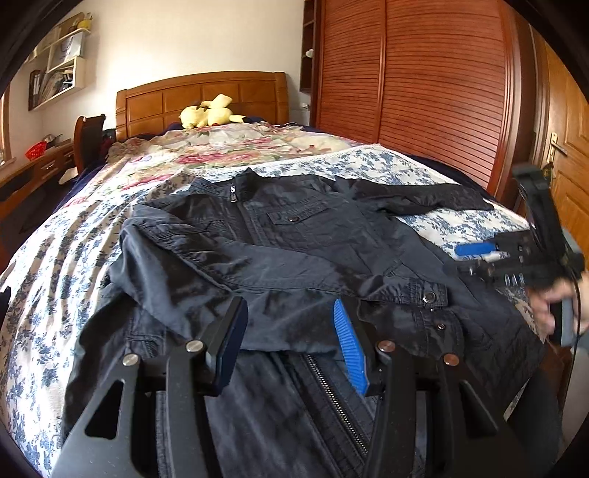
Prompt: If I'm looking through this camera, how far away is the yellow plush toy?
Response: 133.1cm

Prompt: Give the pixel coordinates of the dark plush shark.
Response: I don't see a dark plush shark.

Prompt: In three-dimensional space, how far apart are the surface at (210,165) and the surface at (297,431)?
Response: 80.0cm

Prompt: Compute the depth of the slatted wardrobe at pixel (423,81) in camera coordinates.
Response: 66.1cm

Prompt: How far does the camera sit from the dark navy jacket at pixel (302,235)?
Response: 35.7cm

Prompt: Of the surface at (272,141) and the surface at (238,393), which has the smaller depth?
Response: the surface at (238,393)

